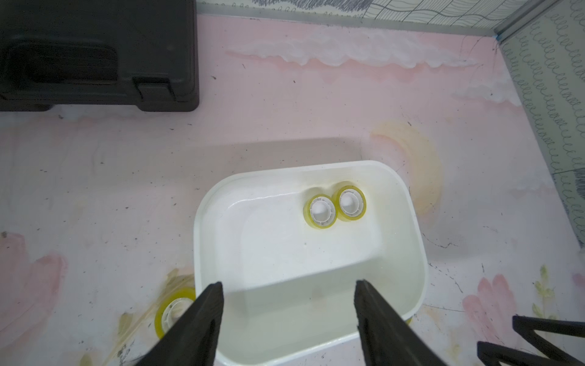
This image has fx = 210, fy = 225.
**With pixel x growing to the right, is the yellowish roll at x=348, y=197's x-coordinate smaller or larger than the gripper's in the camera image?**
larger

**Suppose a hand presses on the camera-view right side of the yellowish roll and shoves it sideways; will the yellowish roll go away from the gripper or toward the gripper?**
toward the gripper

